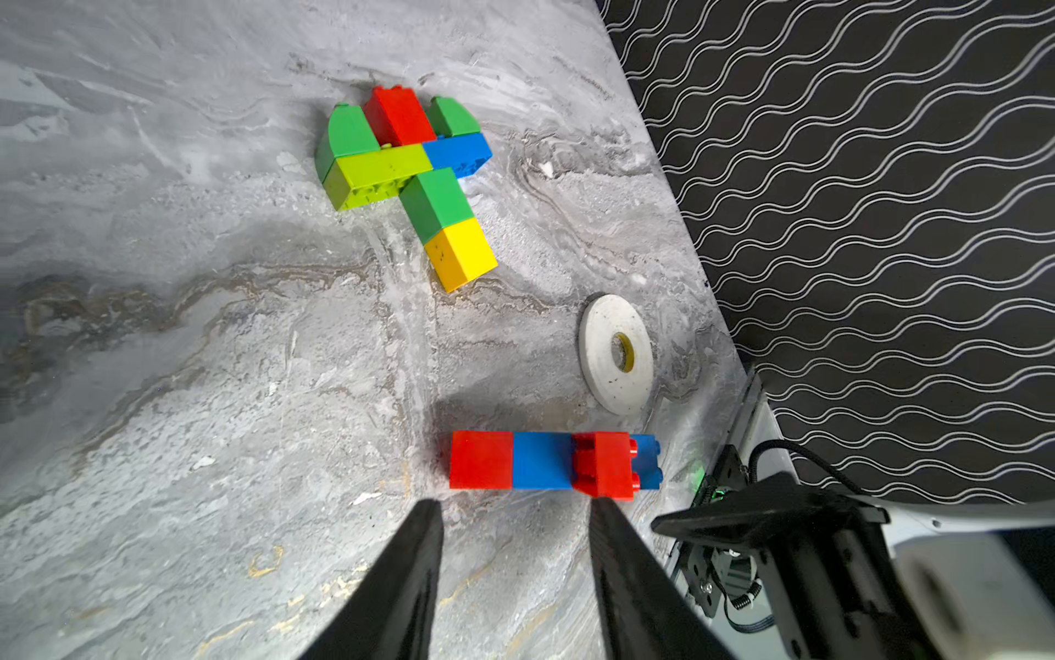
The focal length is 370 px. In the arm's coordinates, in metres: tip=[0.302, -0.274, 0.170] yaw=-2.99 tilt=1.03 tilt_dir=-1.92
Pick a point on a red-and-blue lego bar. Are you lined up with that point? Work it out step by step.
Red-and-blue lego bar: at (543, 461)
Spot straight below the gripper: (345, 493)
Gap right in the image ≈ 0.099 m
Gap up in the image ≈ 0.016 m
Image right, in the arm's axes = (cos(yaw), sin(yaw)) = (cos(-2.99), sin(-2.99)) = (-0.989, -0.151)
Image up, in the arm's axes = (-sin(yaw), cos(yaw)) = (0.151, -0.989)
Move = gap right × image right + gap up × image up = 0.099 × (-0.989, -0.151) + 0.016 × (0.151, -0.989) = (-0.095, -0.031) m
Goal = tip + move = (0.302, -0.274) + (-0.095, -0.031) = (0.207, -0.305) m
Length of the move = √((-0.095)² + (-0.031)²) = 0.100 m
Lined up (within 0.02 m)? 0.100 ≥ 0.02, so no
